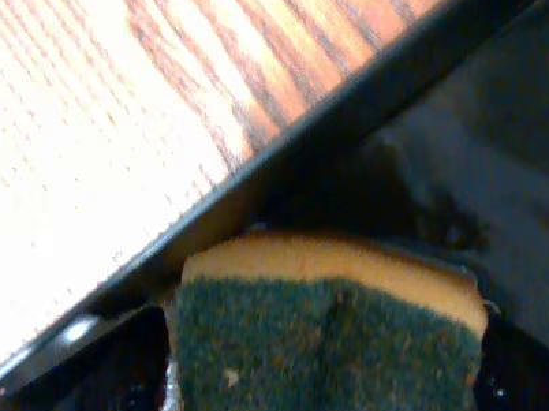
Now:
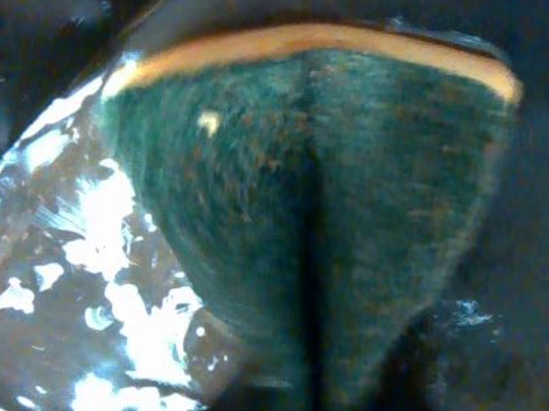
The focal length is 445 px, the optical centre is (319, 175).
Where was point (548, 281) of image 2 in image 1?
out of view
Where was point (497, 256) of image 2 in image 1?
out of view
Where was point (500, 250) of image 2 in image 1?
out of view
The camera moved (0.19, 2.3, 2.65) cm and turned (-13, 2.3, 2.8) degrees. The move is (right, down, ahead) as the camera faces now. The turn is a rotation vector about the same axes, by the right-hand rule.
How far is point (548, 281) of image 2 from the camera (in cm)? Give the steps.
Match in image 1: out of view, so can't triangulate
Depth by eye ≈ 8.8 cm
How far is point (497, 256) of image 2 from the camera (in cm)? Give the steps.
Match in image 1: out of view, so can't triangulate
Depth by eye ≈ 8.6 cm
